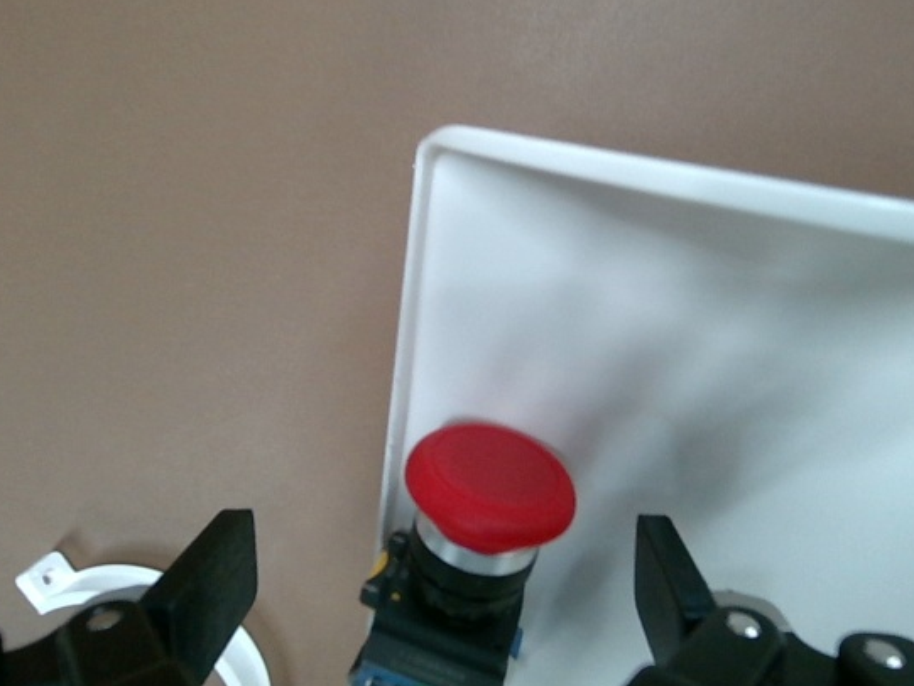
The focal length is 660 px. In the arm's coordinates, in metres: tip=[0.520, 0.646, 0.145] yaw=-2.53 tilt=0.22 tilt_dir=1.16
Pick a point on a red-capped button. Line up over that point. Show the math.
Red-capped button: at (487, 484)
Where the gripper would land: (451, 531)
Offset right in the image ≈ 0.010 m
Offset up in the image ≈ 0.016 m
Image right, in the arm's axes = (cos(yaw), sin(yaw)) = (cos(-2.53), sin(-2.53)) = (-0.819, -0.574)
Image up, in the arm's axes = (-sin(yaw), cos(yaw)) = (0.574, -0.819)
Move = offset right × image right + offset up × image up = 0.010 × (-0.819, -0.574) + 0.016 × (0.574, -0.819) = (0.001, -0.019) m
Goal = tip + move = (0.520, 0.646) + (0.001, -0.019) = (0.521, 0.627) m
Distance to move = √(0.001² + (-0.019)²) = 0.019 m
Lined up before the move (within 0.02 m)? 0.019 < 0.02, so yes
